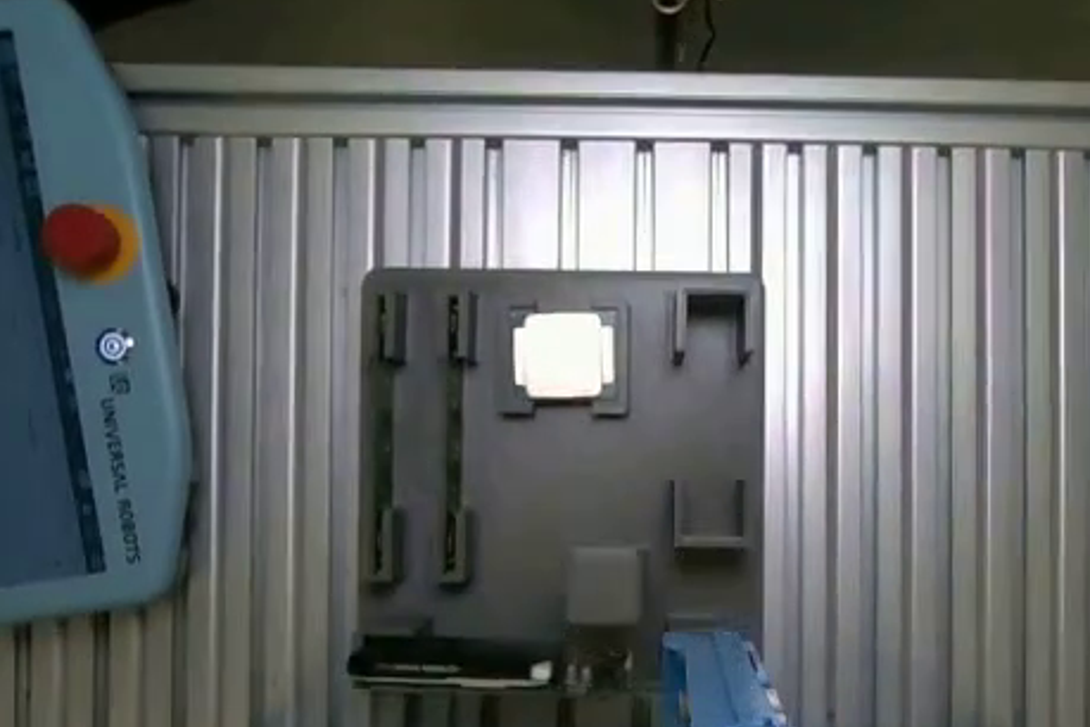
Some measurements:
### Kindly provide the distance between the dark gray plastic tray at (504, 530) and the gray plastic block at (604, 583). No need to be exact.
approx. 0.14 metres

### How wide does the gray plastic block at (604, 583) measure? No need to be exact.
approx. 0.03 metres

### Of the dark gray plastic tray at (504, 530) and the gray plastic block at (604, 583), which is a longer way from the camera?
the dark gray plastic tray

